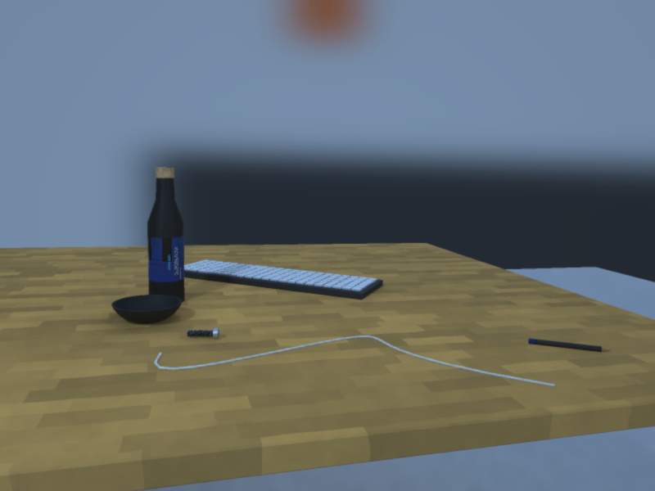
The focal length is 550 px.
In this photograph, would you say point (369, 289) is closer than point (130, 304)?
No

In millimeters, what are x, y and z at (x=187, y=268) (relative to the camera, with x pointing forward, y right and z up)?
(1160, -297, -49)

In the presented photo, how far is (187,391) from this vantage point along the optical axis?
1.932ft

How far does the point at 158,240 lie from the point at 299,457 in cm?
53.2

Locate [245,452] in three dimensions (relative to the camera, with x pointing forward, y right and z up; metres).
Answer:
(0.479, -0.072, -0.181)

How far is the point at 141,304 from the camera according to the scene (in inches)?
34.58

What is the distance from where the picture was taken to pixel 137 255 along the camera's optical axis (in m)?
1.394

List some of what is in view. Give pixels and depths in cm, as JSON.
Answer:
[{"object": "bottle", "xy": [165, 240], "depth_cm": 91.6}, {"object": "bolt", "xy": [204, 334], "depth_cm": 75.9}, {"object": "bowl", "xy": [146, 305], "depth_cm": 88.0}, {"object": "keyboard", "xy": [283, 279], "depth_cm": 108.3}]

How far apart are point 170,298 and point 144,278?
28.0cm

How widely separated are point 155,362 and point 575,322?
2.154 ft

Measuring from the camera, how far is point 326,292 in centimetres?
103.1

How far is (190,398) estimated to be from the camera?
1.879 feet

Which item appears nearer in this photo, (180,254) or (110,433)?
(110,433)

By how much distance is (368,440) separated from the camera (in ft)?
1.674

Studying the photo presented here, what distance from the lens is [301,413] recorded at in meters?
0.545

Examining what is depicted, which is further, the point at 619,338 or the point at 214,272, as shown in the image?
the point at 214,272

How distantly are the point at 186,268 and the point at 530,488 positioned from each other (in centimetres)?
148.2

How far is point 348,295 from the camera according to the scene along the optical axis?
39.95 inches
